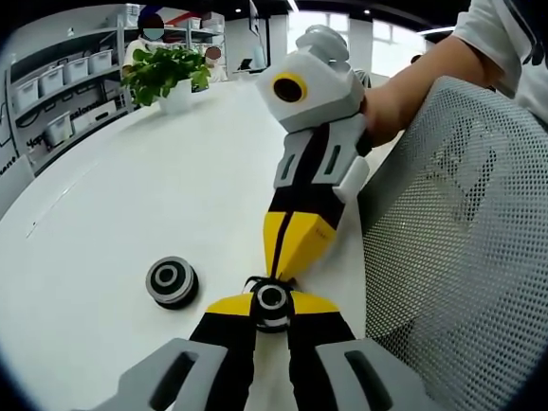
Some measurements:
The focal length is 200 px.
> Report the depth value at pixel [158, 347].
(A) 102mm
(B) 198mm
(A) 102mm
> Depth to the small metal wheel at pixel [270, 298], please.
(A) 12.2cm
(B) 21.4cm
(A) 12.2cm
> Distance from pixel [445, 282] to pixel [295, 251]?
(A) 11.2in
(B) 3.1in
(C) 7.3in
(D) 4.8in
(D) 4.8in
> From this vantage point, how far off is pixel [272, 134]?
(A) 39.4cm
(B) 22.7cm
(A) 39.4cm
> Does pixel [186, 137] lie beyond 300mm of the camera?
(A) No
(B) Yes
(B) Yes
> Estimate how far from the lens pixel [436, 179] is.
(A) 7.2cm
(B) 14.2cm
(B) 14.2cm
